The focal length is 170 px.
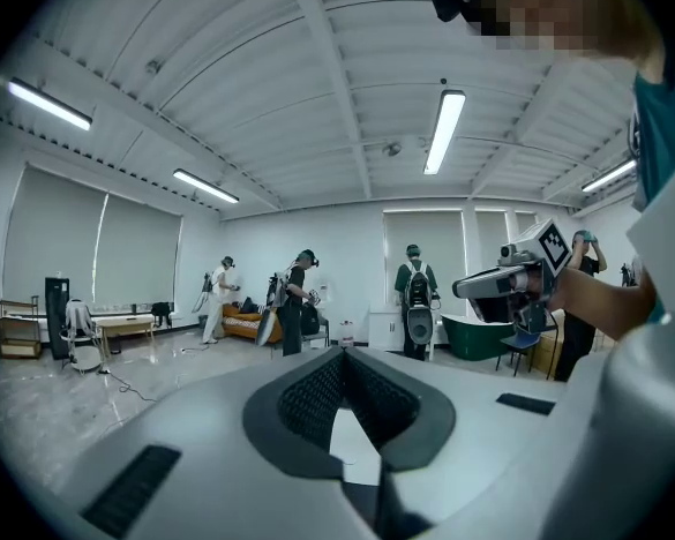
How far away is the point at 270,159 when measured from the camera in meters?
2.323

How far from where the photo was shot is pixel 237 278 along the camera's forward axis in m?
4.175

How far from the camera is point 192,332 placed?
10.995 feet

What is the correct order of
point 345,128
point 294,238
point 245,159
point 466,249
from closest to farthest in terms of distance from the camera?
point 345,128
point 245,159
point 466,249
point 294,238

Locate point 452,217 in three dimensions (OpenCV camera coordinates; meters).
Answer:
(2.413, -1.089, 3.116)

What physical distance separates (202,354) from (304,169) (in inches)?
139.82

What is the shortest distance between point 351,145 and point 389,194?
62.87 inches

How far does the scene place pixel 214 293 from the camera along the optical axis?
9.940 feet

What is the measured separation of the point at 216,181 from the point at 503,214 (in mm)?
6073

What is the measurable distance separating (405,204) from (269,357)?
381.7 centimetres

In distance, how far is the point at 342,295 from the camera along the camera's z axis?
341.6cm

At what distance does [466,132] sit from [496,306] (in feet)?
8.434

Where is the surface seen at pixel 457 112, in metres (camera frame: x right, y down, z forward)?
(1.034, -1.377, 0.979)

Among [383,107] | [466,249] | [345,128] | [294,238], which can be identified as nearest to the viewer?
[383,107]

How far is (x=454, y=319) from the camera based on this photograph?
2.395 metres

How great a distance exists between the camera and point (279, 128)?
1.714 meters

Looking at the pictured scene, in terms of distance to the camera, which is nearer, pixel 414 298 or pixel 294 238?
pixel 414 298

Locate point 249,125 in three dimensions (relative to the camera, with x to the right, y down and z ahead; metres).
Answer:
(-1.089, -1.722, 1.601)

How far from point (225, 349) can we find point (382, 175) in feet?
13.881

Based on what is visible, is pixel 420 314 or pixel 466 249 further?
pixel 466 249

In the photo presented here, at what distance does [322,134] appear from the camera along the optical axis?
1841 mm

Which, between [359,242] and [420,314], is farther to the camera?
[359,242]

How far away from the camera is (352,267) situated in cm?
342.4
